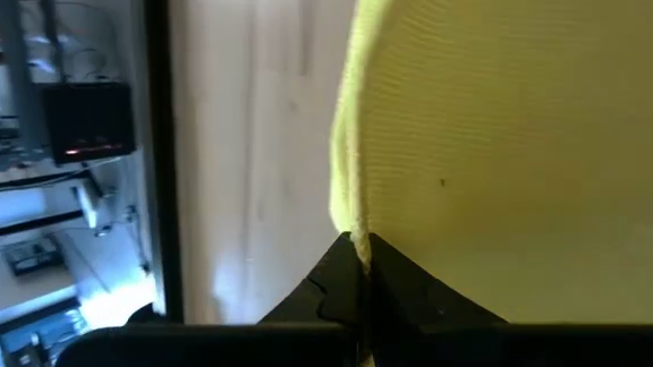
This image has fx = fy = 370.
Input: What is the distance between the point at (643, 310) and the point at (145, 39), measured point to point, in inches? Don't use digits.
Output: Twelve inches.
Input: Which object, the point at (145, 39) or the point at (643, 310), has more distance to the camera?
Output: The point at (145, 39).
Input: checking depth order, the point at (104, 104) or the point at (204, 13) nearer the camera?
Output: The point at (204, 13).
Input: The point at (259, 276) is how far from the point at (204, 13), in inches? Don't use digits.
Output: Seven inches.
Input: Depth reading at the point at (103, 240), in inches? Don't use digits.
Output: One hundred eight inches.
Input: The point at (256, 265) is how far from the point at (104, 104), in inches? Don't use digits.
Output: Ninety-three inches.
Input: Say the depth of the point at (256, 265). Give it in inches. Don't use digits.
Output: Ten inches.
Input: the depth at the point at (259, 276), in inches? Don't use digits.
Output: Ten inches.
